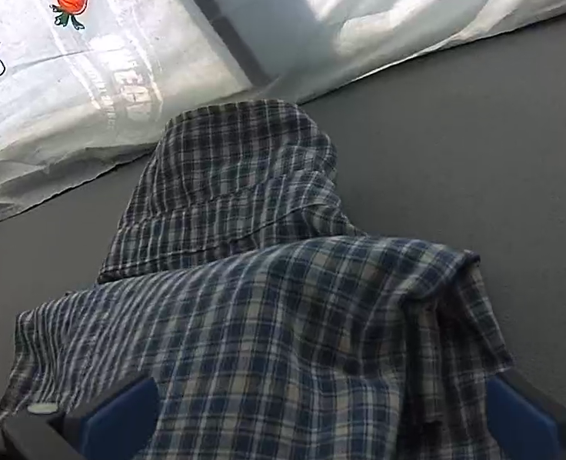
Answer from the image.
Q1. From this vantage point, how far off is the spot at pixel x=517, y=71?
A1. About 34.0 cm.

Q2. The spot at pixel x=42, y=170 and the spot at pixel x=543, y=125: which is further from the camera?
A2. The spot at pixel x=42, y=170.

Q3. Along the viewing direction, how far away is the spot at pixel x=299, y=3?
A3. About 39.8 cm.

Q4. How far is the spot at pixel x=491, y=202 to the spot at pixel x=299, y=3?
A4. About 21.2 cm.

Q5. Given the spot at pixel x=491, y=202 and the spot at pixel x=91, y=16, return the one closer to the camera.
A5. The spot at pixel x=491, y=202.

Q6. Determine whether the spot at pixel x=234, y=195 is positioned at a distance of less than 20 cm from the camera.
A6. Nope.

